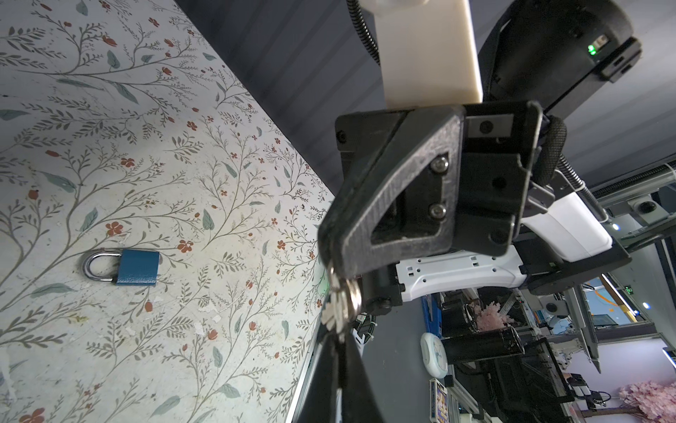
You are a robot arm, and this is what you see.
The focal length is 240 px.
A grasp on the blue padlock requires a jaw opening of about 35 mm.
The range from the camera to the blue padlock is 268 mm.
